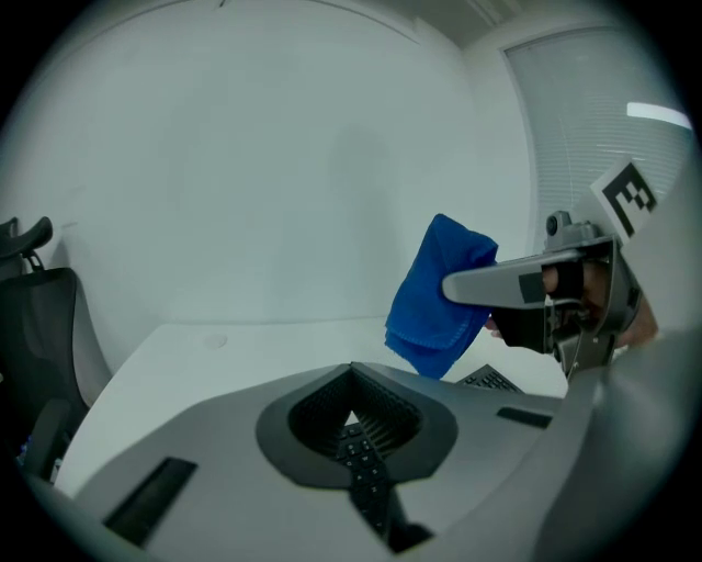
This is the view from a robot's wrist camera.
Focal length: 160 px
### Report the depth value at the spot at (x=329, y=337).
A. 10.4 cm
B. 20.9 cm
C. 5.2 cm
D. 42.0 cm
D

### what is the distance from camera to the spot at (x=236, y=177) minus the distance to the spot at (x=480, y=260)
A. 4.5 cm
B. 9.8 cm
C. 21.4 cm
C

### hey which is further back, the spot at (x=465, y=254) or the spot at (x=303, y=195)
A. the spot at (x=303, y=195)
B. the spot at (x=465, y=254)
A

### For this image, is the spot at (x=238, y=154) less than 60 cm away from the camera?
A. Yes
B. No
A

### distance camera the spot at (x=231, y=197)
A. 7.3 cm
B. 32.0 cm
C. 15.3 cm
B

